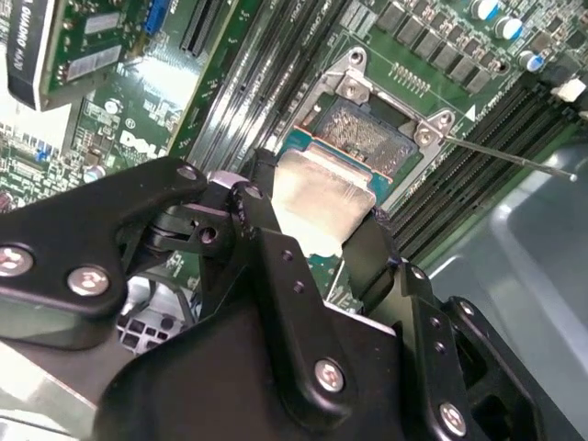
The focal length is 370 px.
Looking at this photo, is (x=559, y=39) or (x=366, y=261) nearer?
(x=366, y=261)

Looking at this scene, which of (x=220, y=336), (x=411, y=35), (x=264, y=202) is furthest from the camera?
(x=411, y=35)

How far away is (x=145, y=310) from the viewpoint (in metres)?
0.297

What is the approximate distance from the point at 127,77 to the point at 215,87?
4.8 cm

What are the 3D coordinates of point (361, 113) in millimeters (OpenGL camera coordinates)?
(34, 52, -180)

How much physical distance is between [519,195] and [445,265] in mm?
60

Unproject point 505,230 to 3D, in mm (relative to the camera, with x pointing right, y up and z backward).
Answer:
(121, -6, -205)

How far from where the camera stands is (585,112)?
0.551ft

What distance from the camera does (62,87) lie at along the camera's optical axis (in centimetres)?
12.2

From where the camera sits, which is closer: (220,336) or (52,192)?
(220,336)

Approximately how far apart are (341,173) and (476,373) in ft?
0.256

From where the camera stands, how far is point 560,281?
165 millimetres

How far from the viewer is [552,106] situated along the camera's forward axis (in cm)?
17.2

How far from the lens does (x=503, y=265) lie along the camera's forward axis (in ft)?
0.638

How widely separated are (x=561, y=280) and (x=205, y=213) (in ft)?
0.535

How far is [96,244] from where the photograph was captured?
0.067 m

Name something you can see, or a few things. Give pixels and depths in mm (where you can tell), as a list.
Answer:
- cpu [317, 196]: 142 mm
- thin locking lever [514, 158]

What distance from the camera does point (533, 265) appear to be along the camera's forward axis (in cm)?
18.0
